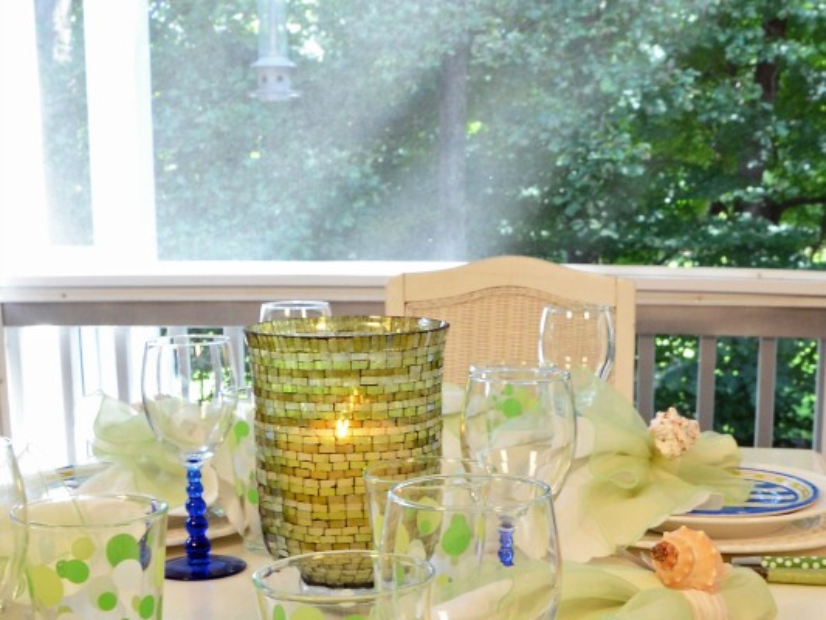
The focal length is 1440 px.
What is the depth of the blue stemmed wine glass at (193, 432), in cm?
133.6
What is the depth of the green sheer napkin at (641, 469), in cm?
136.9
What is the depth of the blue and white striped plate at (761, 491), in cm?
156.0
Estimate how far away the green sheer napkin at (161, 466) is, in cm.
155.1
